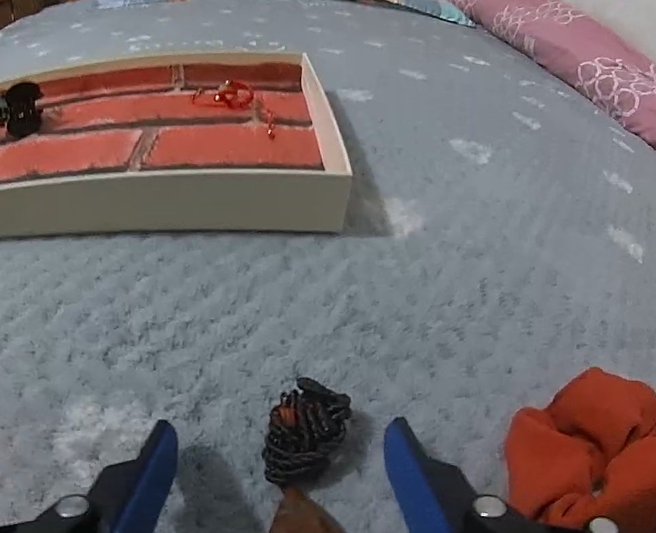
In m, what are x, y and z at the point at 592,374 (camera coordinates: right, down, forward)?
(0.090, 0.033, 0.117)

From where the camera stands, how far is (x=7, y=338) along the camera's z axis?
0.437 feet

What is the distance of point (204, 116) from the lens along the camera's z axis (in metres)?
0.300

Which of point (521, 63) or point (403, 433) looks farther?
point (521, 63)

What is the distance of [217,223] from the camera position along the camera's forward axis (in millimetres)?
194

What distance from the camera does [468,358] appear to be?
160 millimetres

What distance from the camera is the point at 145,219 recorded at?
18.6 cm

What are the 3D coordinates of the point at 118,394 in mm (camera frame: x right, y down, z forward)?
(-72, 44, 127)

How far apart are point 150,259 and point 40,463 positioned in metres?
0.103

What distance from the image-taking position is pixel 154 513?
7.6 centimetres

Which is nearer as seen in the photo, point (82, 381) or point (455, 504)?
point (455, 504)

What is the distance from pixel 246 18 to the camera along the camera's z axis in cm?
75.4

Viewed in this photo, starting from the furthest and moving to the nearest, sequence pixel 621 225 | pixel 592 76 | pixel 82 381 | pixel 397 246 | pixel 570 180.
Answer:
pixel 592 76 > pixel 570 180 > pixel 621 225 > pixel 397 246 > pixel 82 381

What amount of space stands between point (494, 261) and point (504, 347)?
0.191 ft

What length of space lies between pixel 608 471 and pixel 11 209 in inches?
10.44

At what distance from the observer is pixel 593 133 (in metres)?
0.465

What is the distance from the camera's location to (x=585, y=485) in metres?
0.090

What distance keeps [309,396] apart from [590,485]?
9.2 cm

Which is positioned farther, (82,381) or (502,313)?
(502,313)

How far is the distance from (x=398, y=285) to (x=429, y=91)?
32.9 centimetres

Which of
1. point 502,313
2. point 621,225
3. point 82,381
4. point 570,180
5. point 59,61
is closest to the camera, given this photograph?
point 82,381

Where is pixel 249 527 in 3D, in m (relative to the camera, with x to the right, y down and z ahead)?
(-0.022, 0.076, 0.103)

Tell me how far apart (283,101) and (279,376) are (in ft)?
0.875
